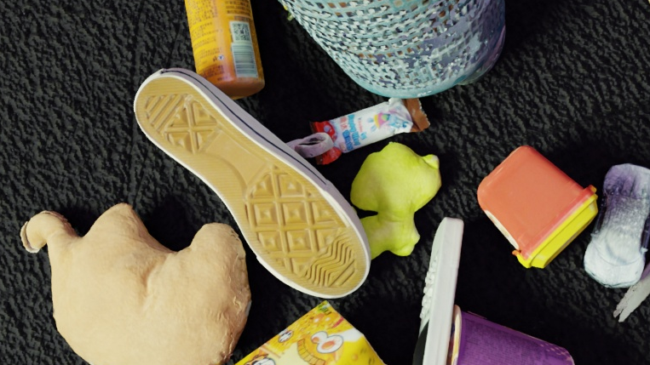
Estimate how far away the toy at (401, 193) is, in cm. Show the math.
Endpoints: (395, 141), (395, 254)
Physical size: about 9.8 cm
Size in pixels = 254 - 141 = 113 px
Focal length: about 780 px
Depth = focal length * physical size / size in pixels = 780 * 9.8 / 113 = 67.6 cm
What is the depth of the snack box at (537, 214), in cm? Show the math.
Endpoints: (500, 162), (573, 240)
Physical size: about 8.6 cm
Size in pixels = sqrt((573 - 500)^2 + (240 - 162)^2) = 107 px
Depth = focal length * physical size / size in pixels = 780 * 8.6 / 107 = 62.7 cm
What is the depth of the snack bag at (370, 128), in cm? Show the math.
Endpoints: (314, 158), (429, 122)
Physical size: about 10.7 cm
Size in pixels = sqrt((429 - 314)^2 + (158 - 122)^2) = 121 px
Depth = focal length * physical size / size in pixels = 780 * 10.7 / 121 = 69.0 cm
